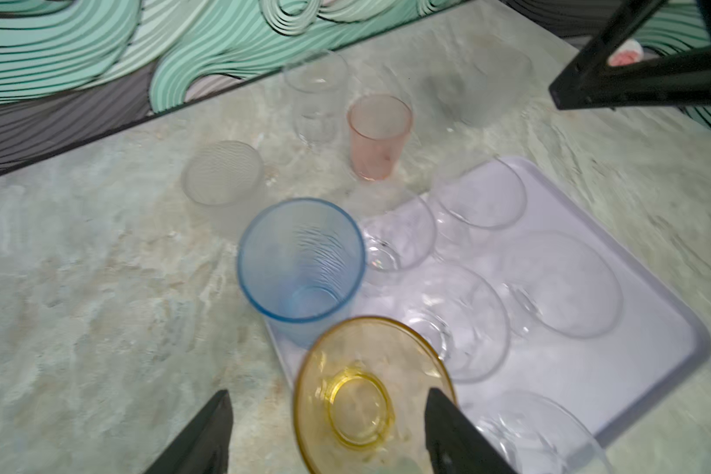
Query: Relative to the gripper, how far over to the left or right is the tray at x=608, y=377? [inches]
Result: right by 10.4
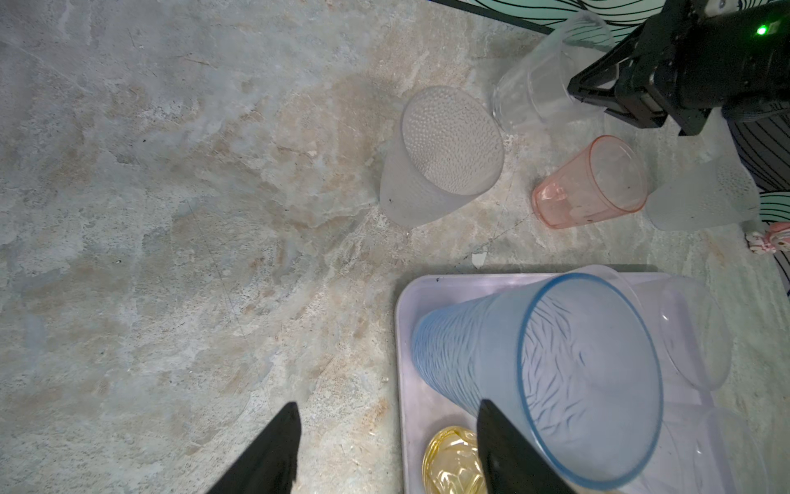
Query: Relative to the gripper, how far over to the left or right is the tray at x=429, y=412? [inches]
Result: right by 1.4
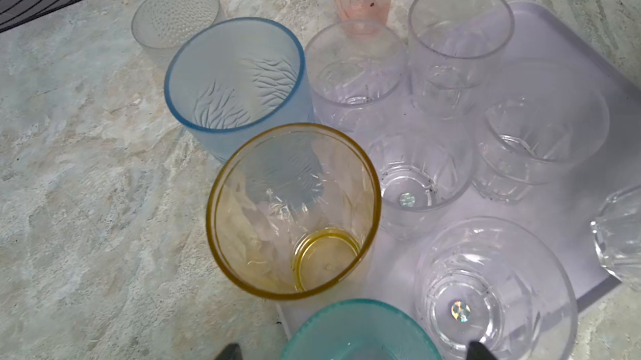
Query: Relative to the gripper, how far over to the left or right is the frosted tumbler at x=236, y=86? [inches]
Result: left by 3.2
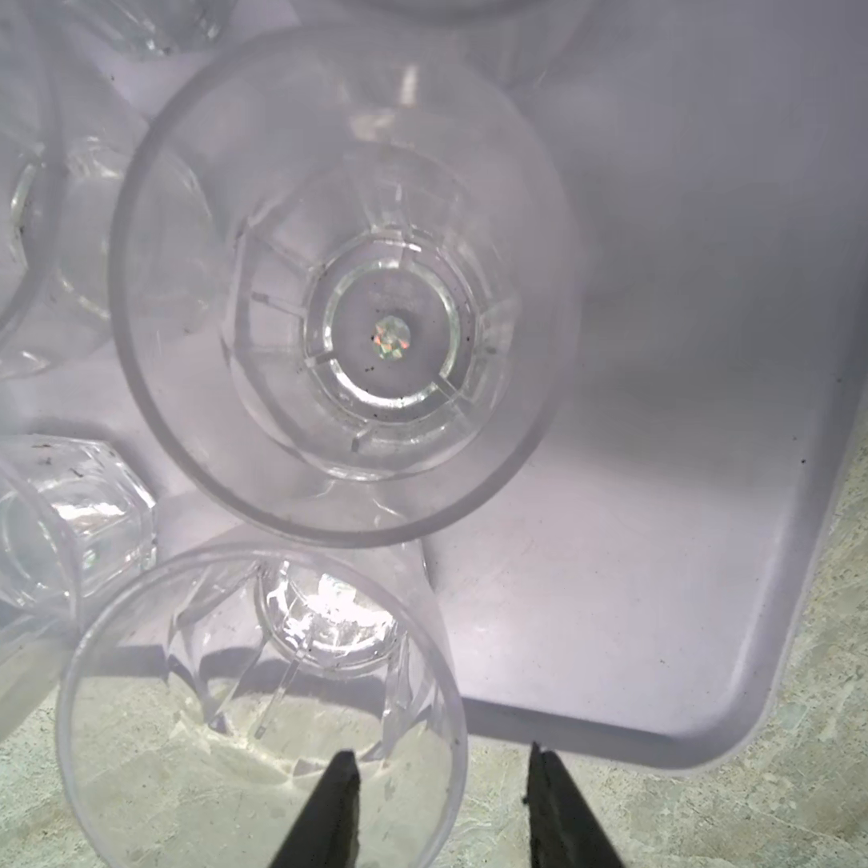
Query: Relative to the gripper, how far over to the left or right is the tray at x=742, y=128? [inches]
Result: right by 3.8
